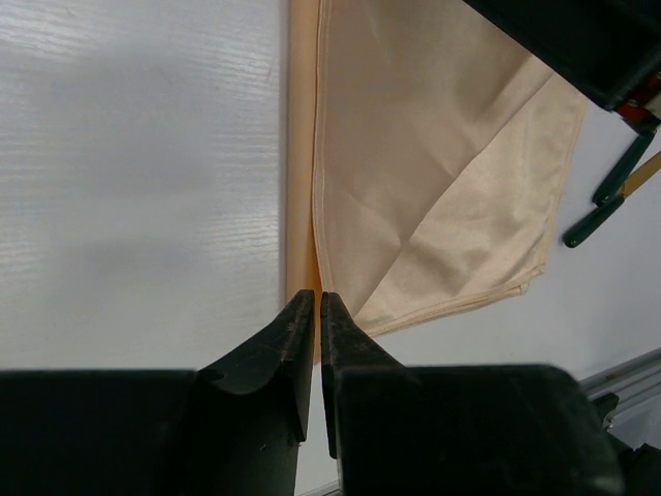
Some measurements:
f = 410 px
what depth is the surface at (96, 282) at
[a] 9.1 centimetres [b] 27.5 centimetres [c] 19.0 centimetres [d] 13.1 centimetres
[c]
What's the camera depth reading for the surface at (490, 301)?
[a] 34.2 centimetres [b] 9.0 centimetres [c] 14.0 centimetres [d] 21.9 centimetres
[a]
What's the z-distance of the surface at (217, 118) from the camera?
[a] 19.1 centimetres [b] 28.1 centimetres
[a]
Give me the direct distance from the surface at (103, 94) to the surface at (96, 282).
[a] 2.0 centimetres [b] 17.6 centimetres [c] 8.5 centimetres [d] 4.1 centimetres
[c]
